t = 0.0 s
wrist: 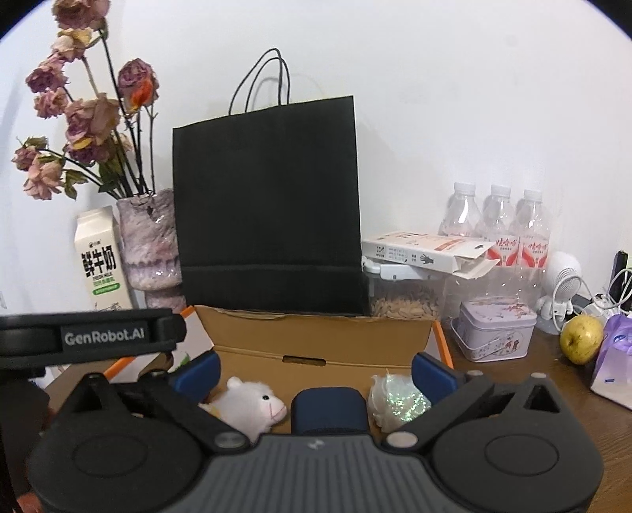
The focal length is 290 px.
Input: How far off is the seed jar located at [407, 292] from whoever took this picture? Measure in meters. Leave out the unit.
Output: 0.364
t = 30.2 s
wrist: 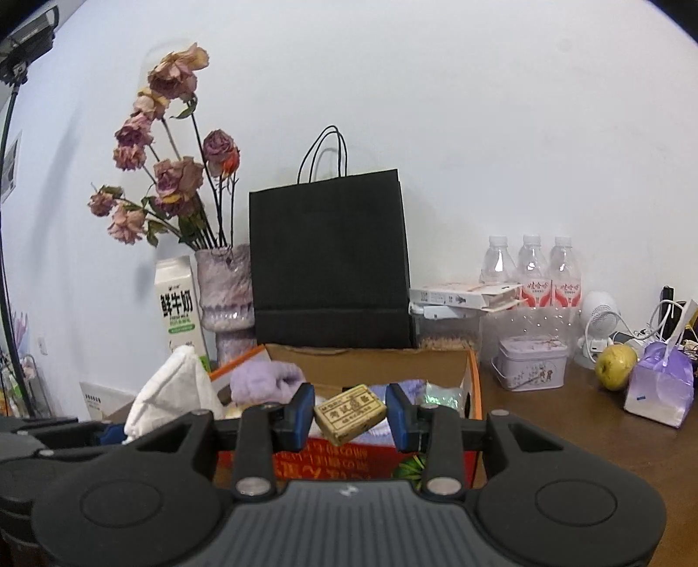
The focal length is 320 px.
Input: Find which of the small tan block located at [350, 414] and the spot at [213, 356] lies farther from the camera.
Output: spot at [213, 356]
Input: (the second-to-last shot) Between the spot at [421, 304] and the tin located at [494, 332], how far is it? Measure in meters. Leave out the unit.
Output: 0.106
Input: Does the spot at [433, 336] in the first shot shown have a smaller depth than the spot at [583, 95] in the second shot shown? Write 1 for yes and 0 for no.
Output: 1
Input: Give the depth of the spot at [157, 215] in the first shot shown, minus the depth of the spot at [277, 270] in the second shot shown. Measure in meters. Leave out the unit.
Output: -0.135
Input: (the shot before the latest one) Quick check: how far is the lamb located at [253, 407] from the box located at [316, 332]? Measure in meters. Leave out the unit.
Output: 0.140
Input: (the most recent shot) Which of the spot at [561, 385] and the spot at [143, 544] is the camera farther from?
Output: spot at [561, 385]
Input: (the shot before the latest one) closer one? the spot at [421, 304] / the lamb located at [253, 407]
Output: lamb located at [253, 407]
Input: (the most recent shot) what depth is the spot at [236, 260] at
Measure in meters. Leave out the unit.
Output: 0.518
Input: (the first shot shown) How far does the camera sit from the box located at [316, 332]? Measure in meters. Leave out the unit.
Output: 0.358
